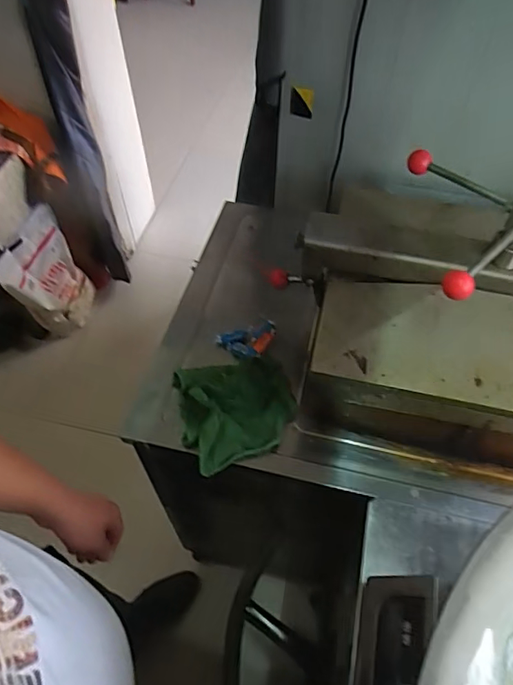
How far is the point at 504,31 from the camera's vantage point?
824 millimetres

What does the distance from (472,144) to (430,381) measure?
789mm

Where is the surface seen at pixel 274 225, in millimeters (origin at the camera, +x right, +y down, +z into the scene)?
(41, -267, 1061)

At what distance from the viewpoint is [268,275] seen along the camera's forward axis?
0.799 meters

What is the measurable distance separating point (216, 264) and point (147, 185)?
1.709 metres

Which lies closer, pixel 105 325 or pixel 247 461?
pixel 247 461

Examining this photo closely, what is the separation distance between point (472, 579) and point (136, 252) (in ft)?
6.622

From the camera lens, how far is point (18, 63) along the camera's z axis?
53.90 inches

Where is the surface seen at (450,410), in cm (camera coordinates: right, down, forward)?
(25.0, 8.6, 60.5)

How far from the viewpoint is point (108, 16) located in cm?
159.5

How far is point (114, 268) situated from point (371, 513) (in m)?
1.589

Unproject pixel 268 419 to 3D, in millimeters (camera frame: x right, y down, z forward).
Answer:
(20, 117, 743)

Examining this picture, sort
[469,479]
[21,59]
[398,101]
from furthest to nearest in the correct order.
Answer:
[21,59] → [398,101] → [469,479]

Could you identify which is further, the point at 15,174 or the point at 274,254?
the point at 15,174

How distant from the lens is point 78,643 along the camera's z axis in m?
0.364

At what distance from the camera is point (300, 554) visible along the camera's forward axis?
122.4 centimetres

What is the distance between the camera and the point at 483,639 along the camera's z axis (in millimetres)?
360

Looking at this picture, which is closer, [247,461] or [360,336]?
[360,336]

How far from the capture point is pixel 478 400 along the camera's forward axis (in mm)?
584

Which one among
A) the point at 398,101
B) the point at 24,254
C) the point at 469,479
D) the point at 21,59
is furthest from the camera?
the point at 24,254

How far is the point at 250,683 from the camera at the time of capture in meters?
1.264

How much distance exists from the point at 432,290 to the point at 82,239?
4.818 feet

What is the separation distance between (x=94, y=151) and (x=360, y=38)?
100.2cm
